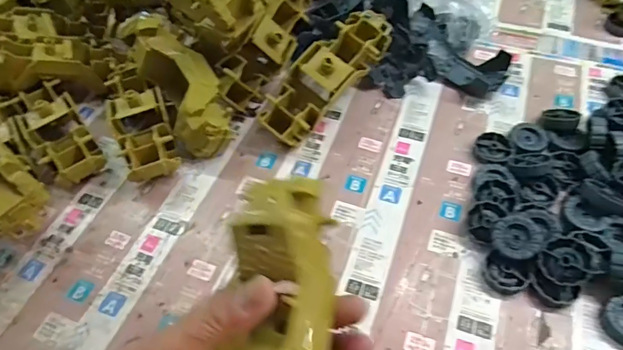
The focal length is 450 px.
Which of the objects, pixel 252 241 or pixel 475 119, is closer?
pixel 252 241

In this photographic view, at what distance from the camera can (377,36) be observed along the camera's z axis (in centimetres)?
50.1

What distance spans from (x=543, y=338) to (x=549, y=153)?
195 mm

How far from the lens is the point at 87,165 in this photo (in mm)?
463

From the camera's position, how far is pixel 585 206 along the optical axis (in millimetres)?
406

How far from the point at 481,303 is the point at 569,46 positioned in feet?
1.265

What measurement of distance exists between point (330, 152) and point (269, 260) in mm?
244

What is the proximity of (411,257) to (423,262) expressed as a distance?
0.43 inches

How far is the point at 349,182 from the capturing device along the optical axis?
1.507 feet

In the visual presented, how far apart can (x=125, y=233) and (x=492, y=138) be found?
38.6cm

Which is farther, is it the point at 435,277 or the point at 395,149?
the point at 395,149

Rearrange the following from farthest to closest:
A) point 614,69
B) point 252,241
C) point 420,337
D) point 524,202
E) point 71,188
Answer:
1. point 614,69
2. point 71,188
3. point 524,202
4. point 420,337
5. point 252,241

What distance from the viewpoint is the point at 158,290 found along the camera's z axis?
15.70 inches

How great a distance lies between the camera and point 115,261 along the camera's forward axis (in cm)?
42.4

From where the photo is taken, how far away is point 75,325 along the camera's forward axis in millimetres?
388

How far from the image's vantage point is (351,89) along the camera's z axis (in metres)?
0.537

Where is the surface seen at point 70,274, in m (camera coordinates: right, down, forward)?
(-0.224, 0.092, 0.419)

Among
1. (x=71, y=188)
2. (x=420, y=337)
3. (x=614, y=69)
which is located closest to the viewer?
(x=420, y=337)

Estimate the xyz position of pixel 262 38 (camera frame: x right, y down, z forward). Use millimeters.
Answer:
(-55, -154, 508)

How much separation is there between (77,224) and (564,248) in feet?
1.484

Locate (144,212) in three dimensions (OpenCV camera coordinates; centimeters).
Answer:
(-16.8, 3.8, 45.5)

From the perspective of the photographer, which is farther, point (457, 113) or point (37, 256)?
point (457, 113)

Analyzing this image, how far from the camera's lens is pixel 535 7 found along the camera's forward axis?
625 millimetres
